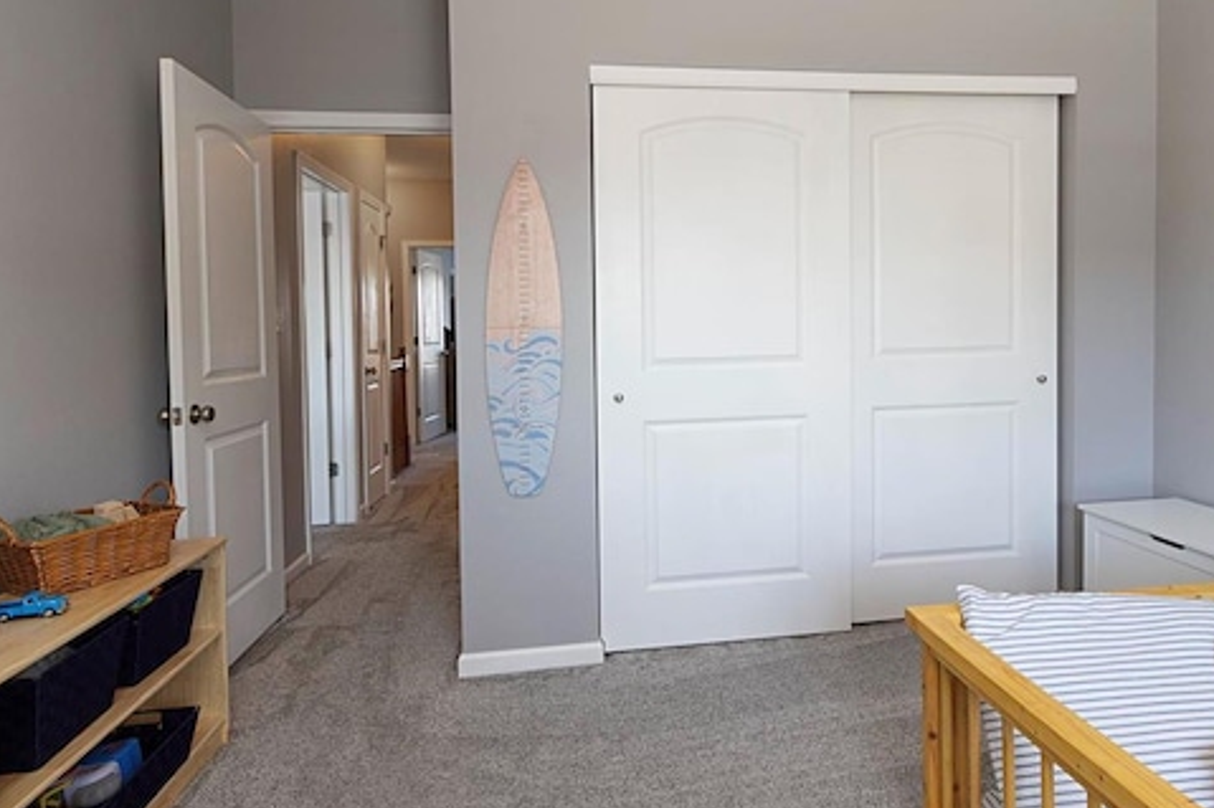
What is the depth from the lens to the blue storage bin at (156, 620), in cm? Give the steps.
Opposite edges: (200, 568), (120, 685)
Actual size across the line of sight ≈ 33.0 cm
Apparent size = sqrt((200 - 120)^2 + (685 - 568)^2) = 142 px
Focal length ≈ 820 px
Distance = focal length * actual size / apparent size = 820 * 33.0 / 142 = 190.6 cm
